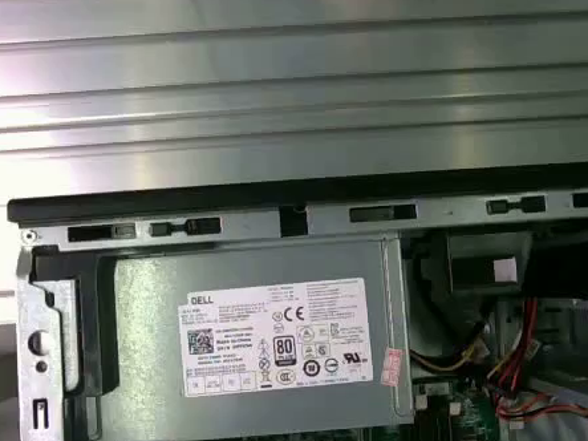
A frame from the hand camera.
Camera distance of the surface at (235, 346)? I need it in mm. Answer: about 211 mm
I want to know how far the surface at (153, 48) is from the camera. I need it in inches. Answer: about 15.4 in
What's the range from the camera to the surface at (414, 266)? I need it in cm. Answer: about 37.0 cm
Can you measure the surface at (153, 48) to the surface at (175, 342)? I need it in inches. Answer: about 10.1 in
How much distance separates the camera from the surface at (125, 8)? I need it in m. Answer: about 0.394 m
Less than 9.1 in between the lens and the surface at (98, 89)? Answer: nope
